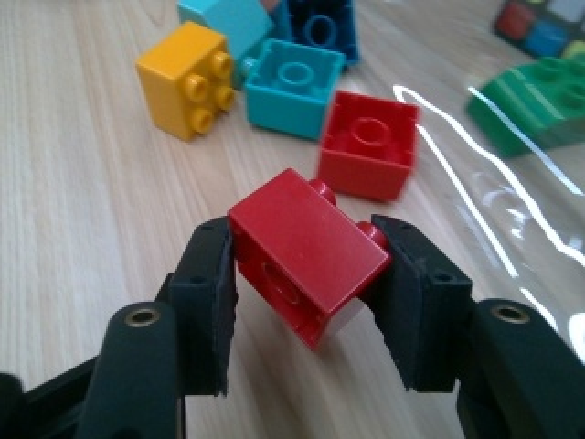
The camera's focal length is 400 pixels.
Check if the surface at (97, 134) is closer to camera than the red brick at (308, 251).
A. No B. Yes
A
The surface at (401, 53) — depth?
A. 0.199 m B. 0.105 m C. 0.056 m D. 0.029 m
A
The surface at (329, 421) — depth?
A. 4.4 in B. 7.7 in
A
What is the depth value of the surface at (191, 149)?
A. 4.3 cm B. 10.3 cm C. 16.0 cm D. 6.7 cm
C
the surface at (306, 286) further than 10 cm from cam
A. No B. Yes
A
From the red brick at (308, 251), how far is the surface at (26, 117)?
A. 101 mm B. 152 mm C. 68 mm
B
